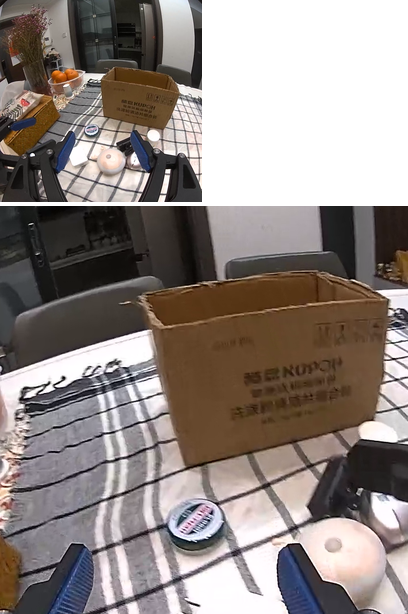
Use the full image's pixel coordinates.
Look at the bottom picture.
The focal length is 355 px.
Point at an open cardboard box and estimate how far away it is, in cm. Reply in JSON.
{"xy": [270, 368], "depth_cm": 30.2}
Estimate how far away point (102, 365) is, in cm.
62.5
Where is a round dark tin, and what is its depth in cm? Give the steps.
Location: (196, 523)
Edges: (169, 536), (223, 512)
Size in the image = √((223 - 169)² + (536 - 512)²) = 59 px
Physical size ≈ 4.8 cm
Depth = focal length · physical size / size in the image = 355 · 4.8 / 59 = 28.9 cm
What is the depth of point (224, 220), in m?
1.313
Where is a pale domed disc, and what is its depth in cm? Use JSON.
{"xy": [344, 558], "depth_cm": 21.7}
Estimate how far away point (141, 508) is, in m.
0.330
